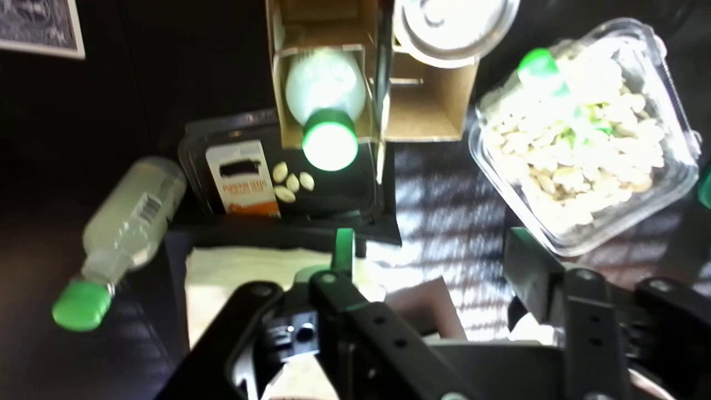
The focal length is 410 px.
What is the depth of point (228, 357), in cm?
8.9
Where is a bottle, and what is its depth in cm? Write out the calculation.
Position in the image: (124, 231)
Endpoints: (88, 222), (144, 264)
Apparent size = √((144 − 88)² + (264 − 222)²) = 70 px
Real size ≈ 4.8 cm
Depth = focal length × real size ÷ apparent size = 410 × 4.8 ÷ 70 = 28.1 cm
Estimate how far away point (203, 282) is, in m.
0.34
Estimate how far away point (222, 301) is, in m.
0.35
